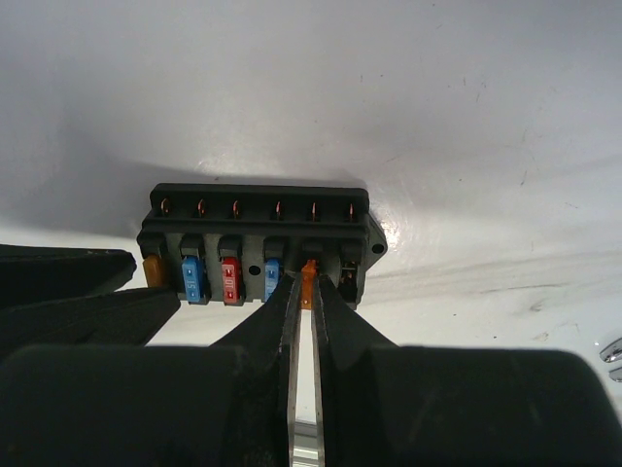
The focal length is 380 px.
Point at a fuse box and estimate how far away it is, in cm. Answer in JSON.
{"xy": [217, 242], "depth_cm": 15.4}
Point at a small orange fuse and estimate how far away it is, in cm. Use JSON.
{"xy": [309, 269], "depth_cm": 14.4}
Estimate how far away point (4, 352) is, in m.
0.100
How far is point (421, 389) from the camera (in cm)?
3.1
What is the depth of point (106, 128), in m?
0.158
